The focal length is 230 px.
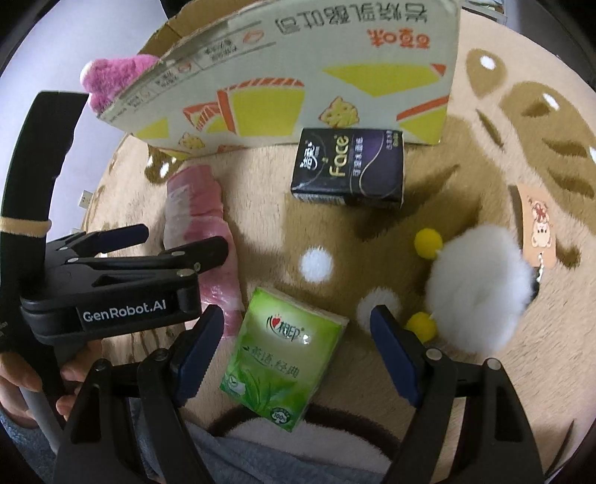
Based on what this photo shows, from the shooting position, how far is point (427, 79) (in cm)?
7.0

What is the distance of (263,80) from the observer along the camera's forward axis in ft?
0.304

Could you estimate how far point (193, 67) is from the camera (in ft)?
0.262

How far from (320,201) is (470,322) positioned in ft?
0.345

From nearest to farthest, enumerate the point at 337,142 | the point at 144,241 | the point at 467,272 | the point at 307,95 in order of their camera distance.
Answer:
the point at 467,272 → the point at 307,95 → the point at 337,142 → the point at 144,241

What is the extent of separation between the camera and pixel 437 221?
0.115m

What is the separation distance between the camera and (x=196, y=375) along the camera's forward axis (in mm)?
68

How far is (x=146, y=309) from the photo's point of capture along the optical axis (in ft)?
0.219

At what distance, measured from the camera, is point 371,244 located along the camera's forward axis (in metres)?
0.129

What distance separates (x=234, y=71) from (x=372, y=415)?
0.677ft

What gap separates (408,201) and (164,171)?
245 mm

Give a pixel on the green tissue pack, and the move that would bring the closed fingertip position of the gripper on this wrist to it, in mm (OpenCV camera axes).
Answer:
[283, 350], offset (-8, 15, -22)

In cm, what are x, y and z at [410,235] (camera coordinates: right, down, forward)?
(6.5, -0.7, 12.1)

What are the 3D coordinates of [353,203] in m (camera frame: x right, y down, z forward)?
(0.032, -0.025, 0.127)

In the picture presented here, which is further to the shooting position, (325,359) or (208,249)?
(208,249)

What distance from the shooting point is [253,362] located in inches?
4.40

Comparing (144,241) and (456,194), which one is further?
(144,241)

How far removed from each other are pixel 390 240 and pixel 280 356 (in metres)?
0.088
